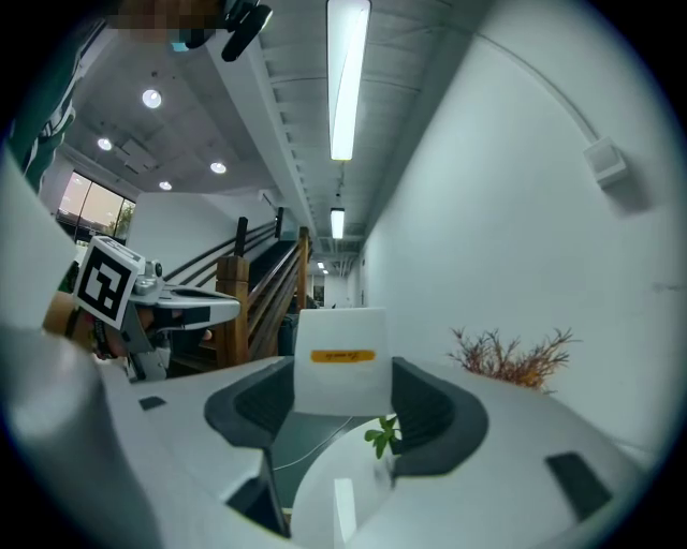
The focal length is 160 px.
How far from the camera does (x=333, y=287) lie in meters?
4.96

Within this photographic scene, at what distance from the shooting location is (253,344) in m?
1.23

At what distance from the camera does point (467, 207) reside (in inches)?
23.24

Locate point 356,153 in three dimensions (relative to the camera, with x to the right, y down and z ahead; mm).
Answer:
(140, -1375, 1542)

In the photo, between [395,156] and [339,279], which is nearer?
[395,156]

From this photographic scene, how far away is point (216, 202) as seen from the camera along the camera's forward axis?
87.96 inches

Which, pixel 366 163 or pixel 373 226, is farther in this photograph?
pixel 373 226

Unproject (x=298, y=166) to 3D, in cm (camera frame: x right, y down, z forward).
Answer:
(-55.2, -135.3, 171.5)

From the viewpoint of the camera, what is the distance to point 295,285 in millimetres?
2819

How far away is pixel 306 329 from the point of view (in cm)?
10.2

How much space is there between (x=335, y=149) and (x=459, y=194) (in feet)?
3.36

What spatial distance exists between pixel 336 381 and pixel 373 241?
9.068 feet

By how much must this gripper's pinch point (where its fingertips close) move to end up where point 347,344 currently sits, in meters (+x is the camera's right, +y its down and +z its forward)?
(0.009, -0.011, -0.011)

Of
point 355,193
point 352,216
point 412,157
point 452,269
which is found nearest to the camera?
point 452,269

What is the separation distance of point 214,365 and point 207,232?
207.2cm

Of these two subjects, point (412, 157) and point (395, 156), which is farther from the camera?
point (395, 156)

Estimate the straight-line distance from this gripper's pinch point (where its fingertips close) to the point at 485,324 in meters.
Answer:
0.69

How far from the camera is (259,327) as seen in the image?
4.548 ft

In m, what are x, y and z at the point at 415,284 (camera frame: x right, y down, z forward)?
(0.530, 0.053, 1.142)

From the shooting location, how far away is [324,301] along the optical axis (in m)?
4.93

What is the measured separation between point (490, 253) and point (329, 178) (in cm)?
207.4

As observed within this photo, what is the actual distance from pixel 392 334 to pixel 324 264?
332.5 centimetres

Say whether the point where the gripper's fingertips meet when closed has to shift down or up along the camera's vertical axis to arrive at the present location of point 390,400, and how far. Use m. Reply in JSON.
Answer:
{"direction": "down", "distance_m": 0.022}

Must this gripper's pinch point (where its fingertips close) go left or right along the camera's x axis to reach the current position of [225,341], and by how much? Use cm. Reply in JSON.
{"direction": "left", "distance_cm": 73.8}

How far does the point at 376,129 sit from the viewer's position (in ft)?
3.96

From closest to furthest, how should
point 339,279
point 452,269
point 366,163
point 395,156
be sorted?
point 452,269, point 395,156, point 366,163, point 339,279

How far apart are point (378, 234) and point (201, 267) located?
9.178 feet
